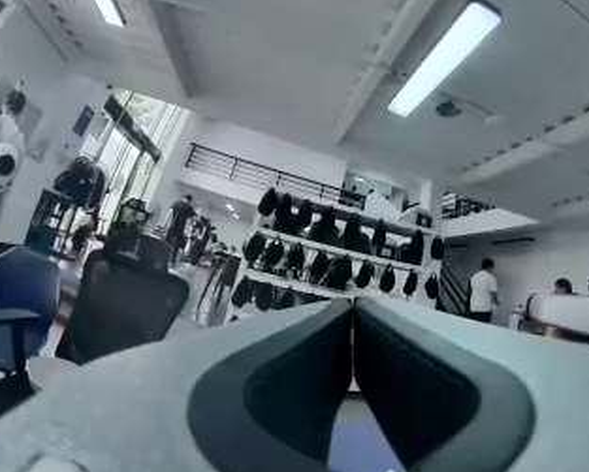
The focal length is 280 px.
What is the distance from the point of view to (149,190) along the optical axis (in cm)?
599.5

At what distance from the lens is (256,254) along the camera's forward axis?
273.7 cm

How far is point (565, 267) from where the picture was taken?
406.2cm

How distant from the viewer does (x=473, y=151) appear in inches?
113.56

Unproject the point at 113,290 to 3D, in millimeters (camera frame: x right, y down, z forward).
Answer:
(-838, 281, 1303)

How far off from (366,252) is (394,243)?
422mm

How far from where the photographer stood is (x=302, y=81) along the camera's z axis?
257.7 cm

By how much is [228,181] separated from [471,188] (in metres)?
4.78

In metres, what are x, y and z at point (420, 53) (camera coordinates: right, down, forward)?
(0.934, -1.374, 1.712)

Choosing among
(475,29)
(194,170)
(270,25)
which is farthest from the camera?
(194,170)

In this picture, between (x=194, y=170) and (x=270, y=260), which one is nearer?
(x=270, y=260)

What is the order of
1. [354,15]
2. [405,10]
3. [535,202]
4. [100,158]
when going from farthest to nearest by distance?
[100,158]
[535,202]
[354,15]
[405,10]

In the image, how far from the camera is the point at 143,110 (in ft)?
17.27

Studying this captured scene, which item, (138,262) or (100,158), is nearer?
(138,262)

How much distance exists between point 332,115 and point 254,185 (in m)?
3.35

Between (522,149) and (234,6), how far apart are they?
327.2 cm

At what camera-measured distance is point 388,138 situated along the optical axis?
318.1 centimetres

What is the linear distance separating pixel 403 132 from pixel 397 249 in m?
1.36

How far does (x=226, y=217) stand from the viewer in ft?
22.13

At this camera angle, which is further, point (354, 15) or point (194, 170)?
point (194, 170)

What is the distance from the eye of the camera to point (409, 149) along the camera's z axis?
3.33 meters

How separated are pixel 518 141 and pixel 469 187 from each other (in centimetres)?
125.5

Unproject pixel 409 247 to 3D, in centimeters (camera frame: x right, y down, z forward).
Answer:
(124.7, 16.3, 301.1)
